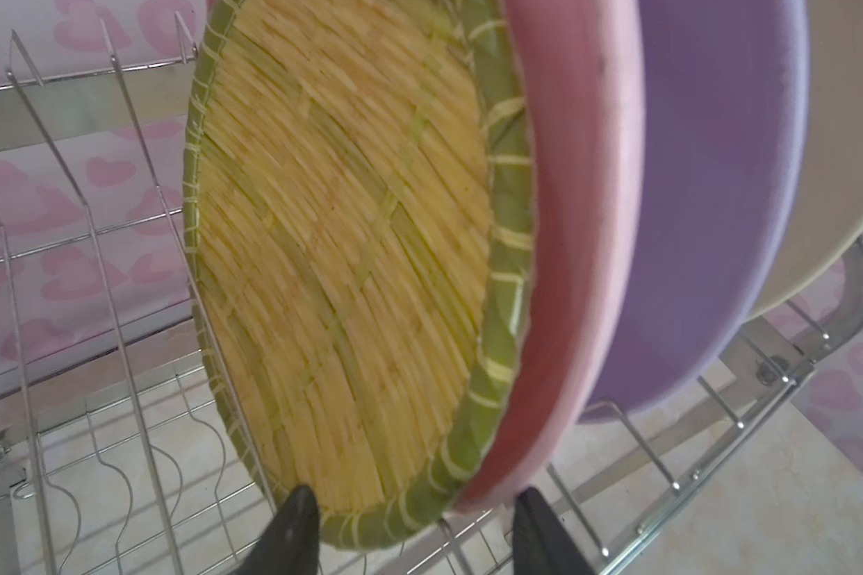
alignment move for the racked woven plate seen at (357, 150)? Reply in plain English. About 0.016 meters to the left and 0.052 meters up.
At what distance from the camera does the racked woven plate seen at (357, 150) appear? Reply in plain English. 0.129 meters from the camera.
